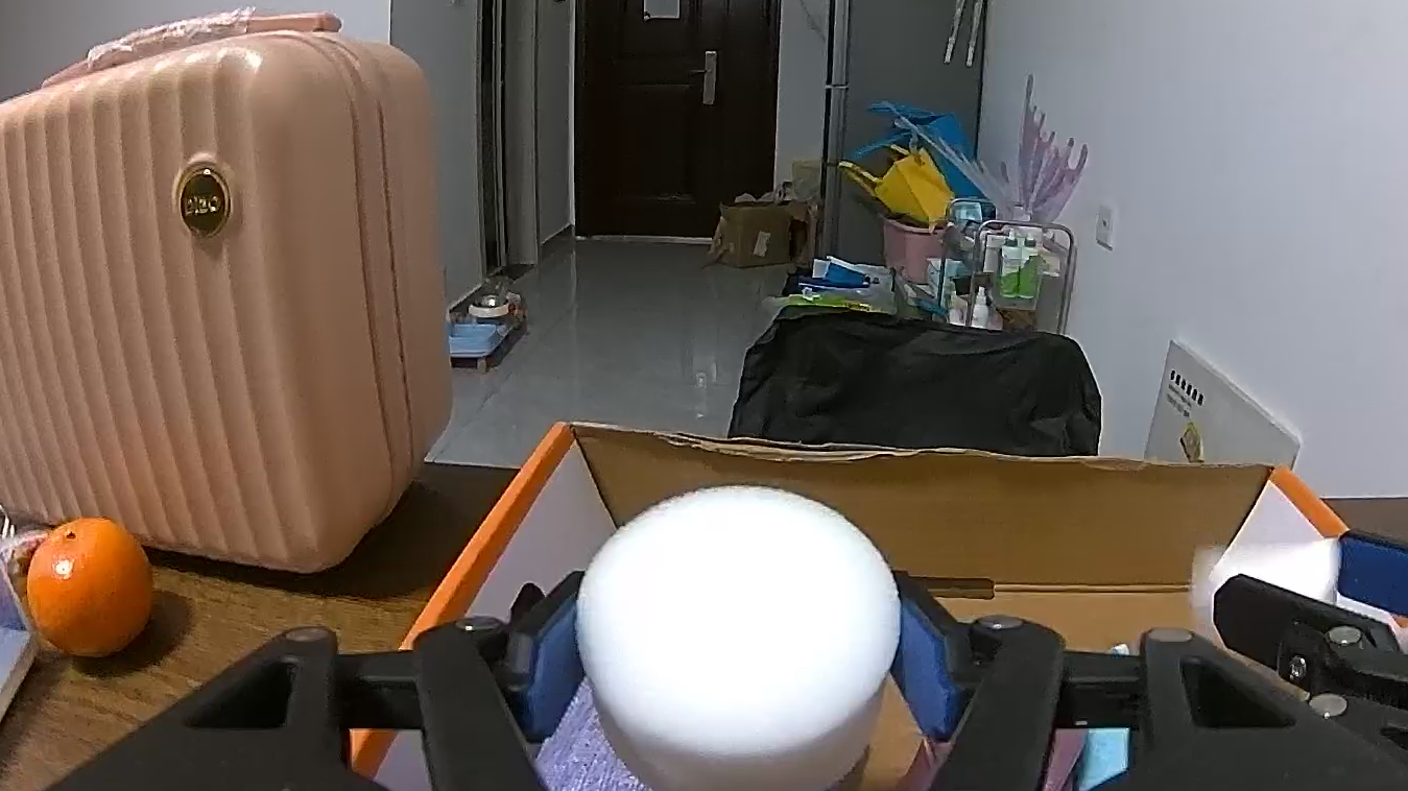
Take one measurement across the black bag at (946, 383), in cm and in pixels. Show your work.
True size: about 49.2 cm
Edges: (744, 373), (1098, 391)
Apparent size = sqrt((1098 - 744)^2 + (391 - 373)^2) = 354 px
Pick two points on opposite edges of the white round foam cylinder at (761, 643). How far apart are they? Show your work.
True size: about 5.3 cm
Edges: (579, 643), (897, 643)
Apparent size = 897 - 579 = 318 px
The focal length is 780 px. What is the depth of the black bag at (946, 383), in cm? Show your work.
Distance from the camera = focal length * true size / apparent size = 780 * 49.2 / 354 = 108.4 cm
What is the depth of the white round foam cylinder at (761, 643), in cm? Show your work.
Distance from the camera = focal length * true size / apparent size = 780 * 5.3 / 318 = 13.0 cm
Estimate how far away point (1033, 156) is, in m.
2.045
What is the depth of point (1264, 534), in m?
0.296
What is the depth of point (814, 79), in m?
4.267
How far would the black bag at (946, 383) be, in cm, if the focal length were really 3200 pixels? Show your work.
Distance from the camera = focal length * true size / apparent size = 3200 * 49.2 / 354 = 444.7 cm
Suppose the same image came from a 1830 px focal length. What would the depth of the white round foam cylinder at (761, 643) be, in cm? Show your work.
Distance from the camera = focal length * true size / apparent size = 1830 * 5.3 / 318 = 30.5 cm
